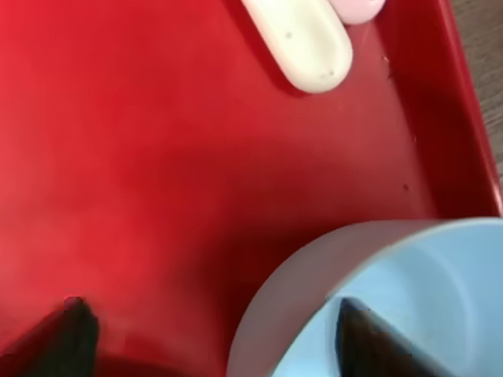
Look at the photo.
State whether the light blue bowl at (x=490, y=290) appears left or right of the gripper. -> right
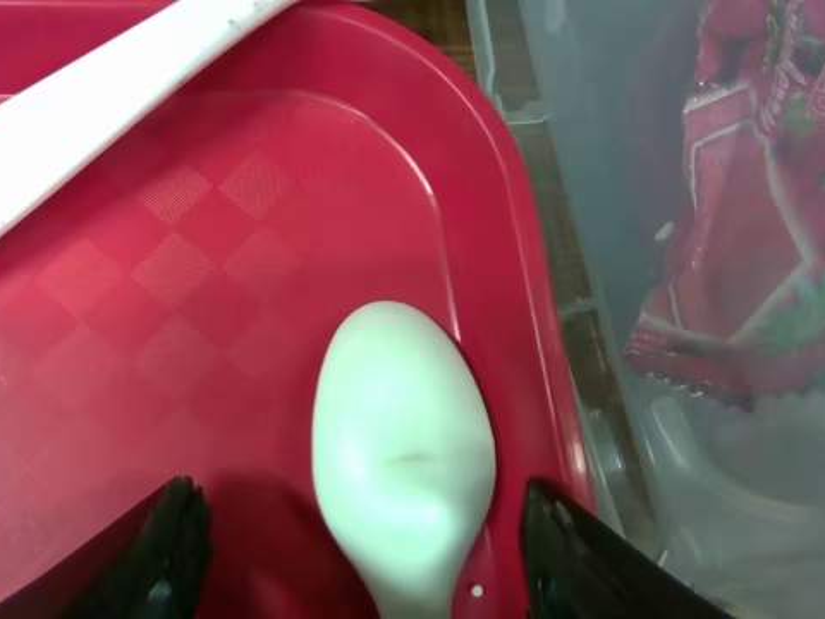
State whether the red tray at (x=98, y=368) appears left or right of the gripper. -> left
